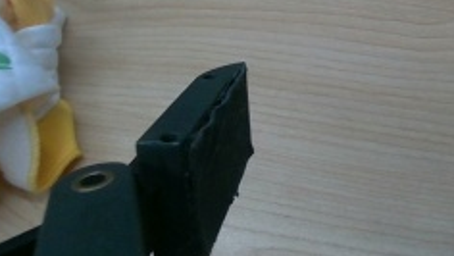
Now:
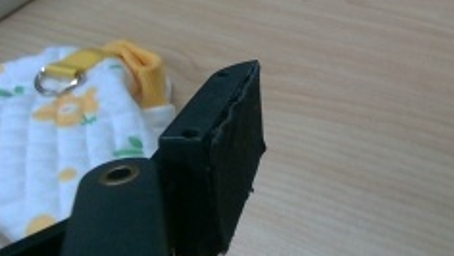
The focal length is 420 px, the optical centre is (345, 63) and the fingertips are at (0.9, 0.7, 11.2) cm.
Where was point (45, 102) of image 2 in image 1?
out of view
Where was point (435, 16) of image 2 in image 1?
out of view
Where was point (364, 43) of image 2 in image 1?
out of view
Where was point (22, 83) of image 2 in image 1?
out of view
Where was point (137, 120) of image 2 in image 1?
[2, 35]
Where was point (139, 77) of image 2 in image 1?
out of view
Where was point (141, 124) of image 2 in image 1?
[7, 39]
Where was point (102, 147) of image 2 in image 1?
out of view
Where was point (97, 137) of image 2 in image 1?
out of view
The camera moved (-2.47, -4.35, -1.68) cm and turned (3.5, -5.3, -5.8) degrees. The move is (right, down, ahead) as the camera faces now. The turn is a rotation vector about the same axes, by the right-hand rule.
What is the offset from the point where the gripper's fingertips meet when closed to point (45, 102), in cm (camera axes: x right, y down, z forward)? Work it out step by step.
Same point in image 1: out of view, so can't triangulate
Estimated depth ~ 21.0 cm
Right of the camera ~ -15.2 cm
Down from the camera ~ 2.0 cm
Offset = (right, down, depth) - fingertips = (-15.2, 2.0, 21.0) - (0.9, 0.7, 11.2) = (-16.1, 1.3, 9.8) cm
If I closed now, would that point be between the fingertips? no
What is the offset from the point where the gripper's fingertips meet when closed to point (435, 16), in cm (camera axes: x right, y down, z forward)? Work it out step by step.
Same point in image 1: out of view, so can't triangulate
Estimated depth ~ 31.1 cm
Right of the camera = (x - centre x) * depth / focal length = (435 - 345) * 31.1 / 420 = 6.7 cm
Down from the camera = (y - centre y) * depth / focal length = (16 - 63) * 31.1 / 420 = -3.5 cm
Offset = (right, down, depth) - fingertips = (6.7, -3.5, 31.1) - (0.9, 0.7, 11.2) = (5.8, -4.2, 19.9) cm
If I closed now, would that point be between the fingertips? no
